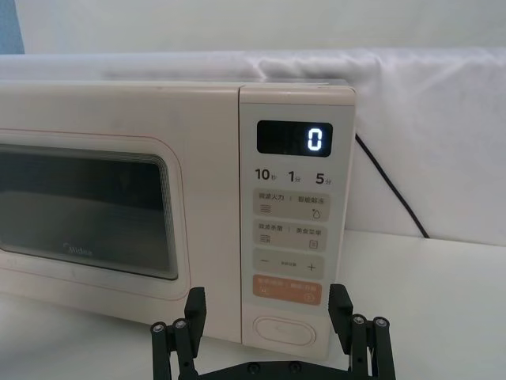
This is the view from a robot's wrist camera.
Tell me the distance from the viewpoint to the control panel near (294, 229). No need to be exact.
Somewhere near 24 cm.
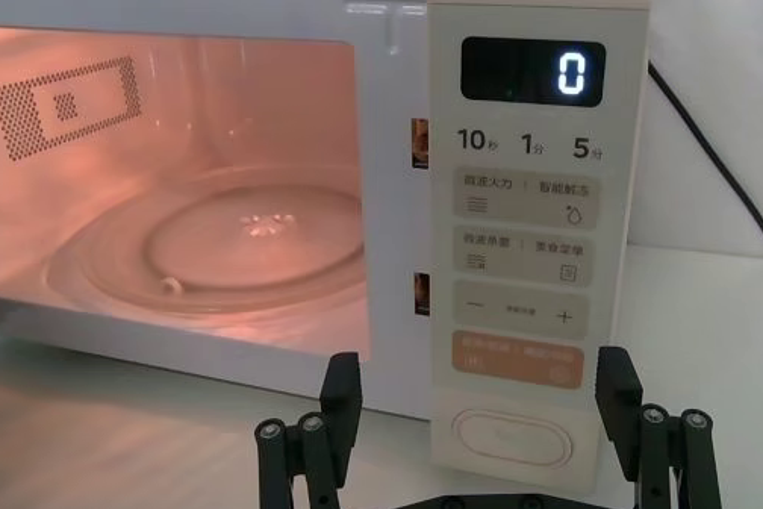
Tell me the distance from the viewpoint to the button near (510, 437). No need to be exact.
Somewhere near 28 cm.
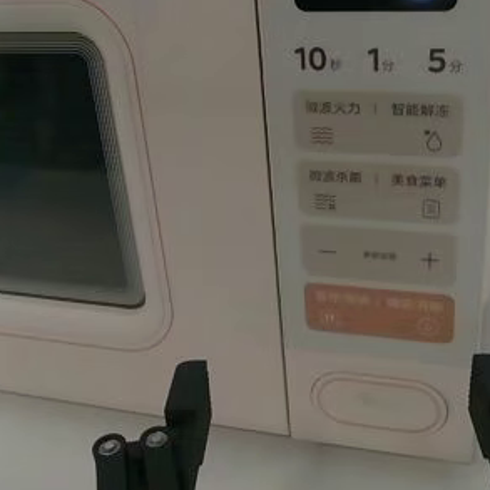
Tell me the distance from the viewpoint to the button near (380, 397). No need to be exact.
Somewhere near 28 cm.
